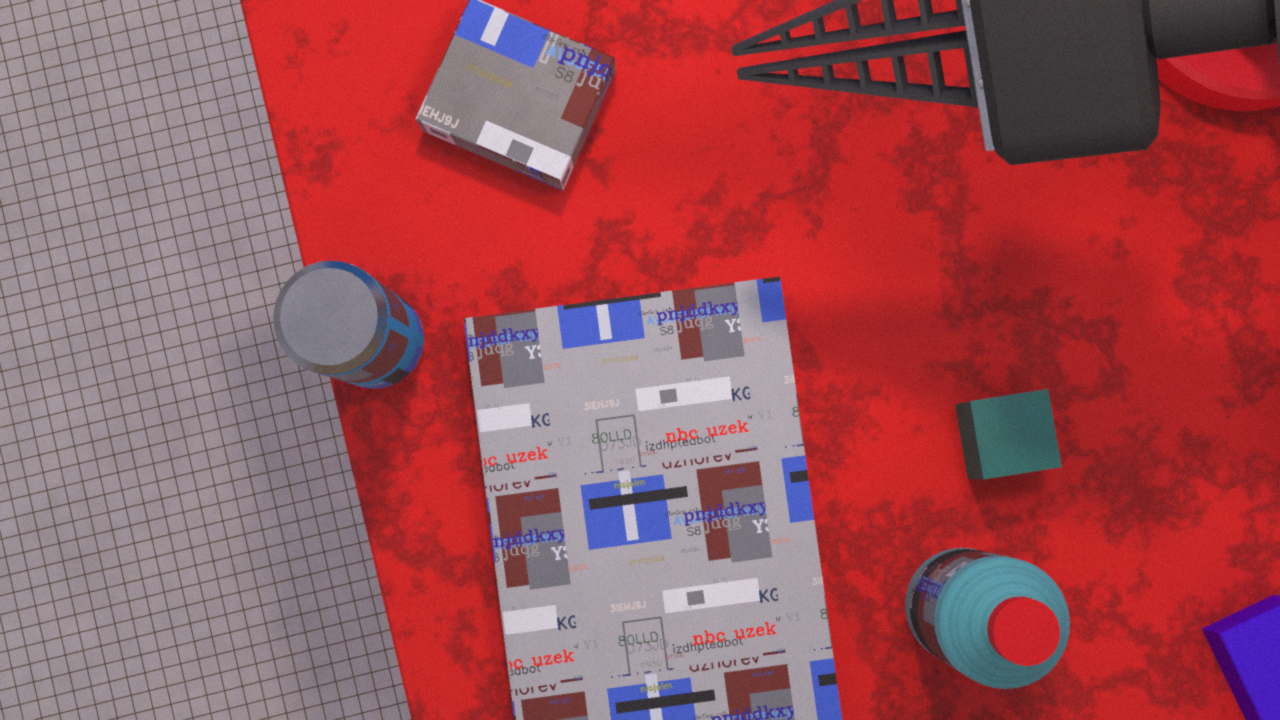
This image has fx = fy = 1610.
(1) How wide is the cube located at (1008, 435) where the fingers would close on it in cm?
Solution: 4.9
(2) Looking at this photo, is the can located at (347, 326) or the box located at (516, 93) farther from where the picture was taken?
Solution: box
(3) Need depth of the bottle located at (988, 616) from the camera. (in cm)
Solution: 74.1
